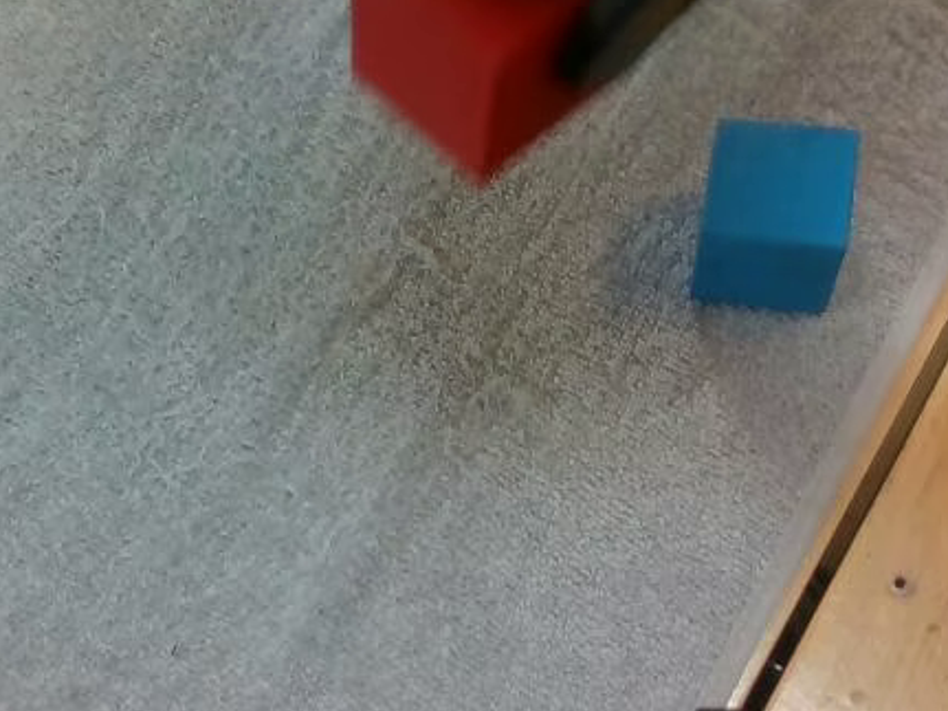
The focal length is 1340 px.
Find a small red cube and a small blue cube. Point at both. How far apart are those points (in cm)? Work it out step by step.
Small red cube: at (480, 7), depth: about 23.7 cm
Small blue cube: at (779, 212), depth: about 37.9 cm
Offset in the image plane: about 10.1 cm
Depth offset = 37.9 - 23.7 = 14.2 cm
Straight-line distance = sqrt(offset in the image plane^2 + depth offset^2) = sqrt(10.1^2 + 14.2^2) = 17.4 cm
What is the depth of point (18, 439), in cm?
43.6
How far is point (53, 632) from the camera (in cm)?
41.0
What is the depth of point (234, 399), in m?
0.428
